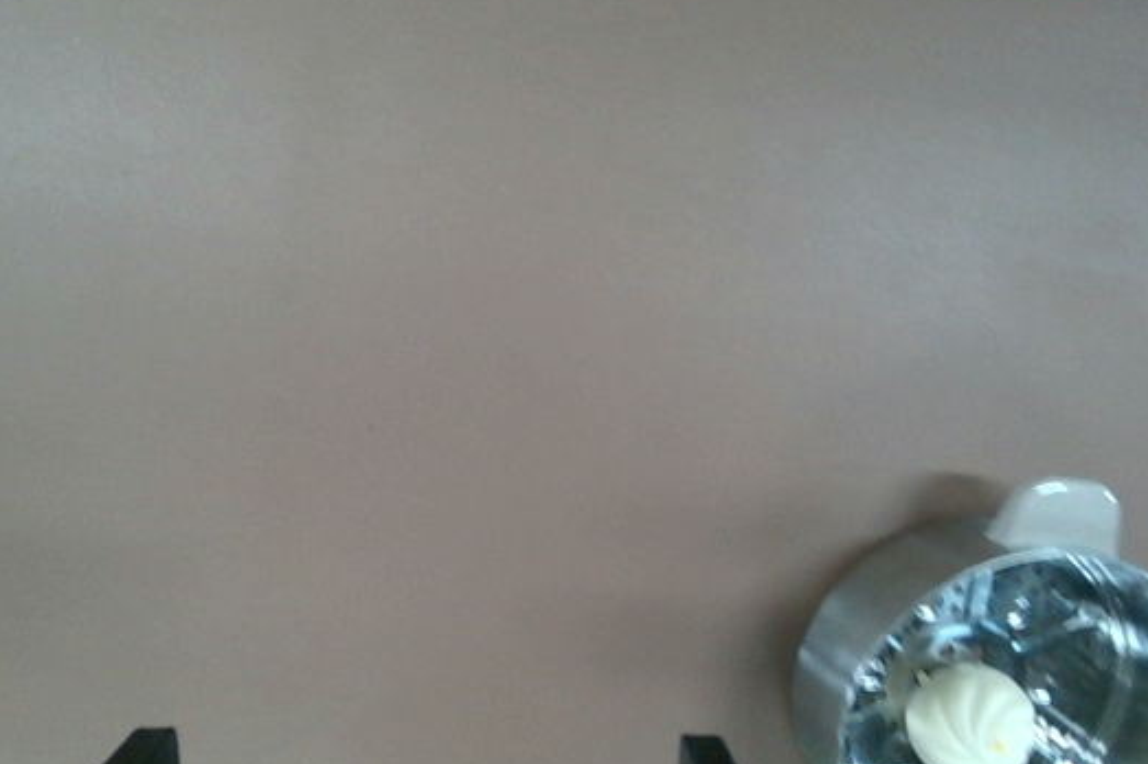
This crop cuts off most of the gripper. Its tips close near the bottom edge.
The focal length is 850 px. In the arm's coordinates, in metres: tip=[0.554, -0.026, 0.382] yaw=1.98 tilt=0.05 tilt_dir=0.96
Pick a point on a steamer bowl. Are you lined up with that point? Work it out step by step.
Steamer bowl: at (839, 675)
Spot straight below the gripper: (455, 446)
Error right in the image: about 0.229 m
Error up in the image: about -0.134 m
Image right, in the arm's axes = (cos(yaw), sin(yaw)) = (cos(1.98), sin(1.98)) = (-0.398, 0.917)
Image up, in the arm's axes = (-sin(yaw), cos(yaw)) = (-0.917, -0.398)
Move = error right * image right + error up * image up = 0.229 * (-0.398, 0.917) + (-0.134) * (-0.917, -0.398) = (0.032, 0.263) m
New position = tip + move = (0.554, -0.026) + (0.032, 0.263) = (0.586, 0.237) m
Distance to move = sqrt(0.032^2 + 0.263^2) = 0.265 m
Lined up (within 0.02 m)? 0.265 >= 0.02, so no
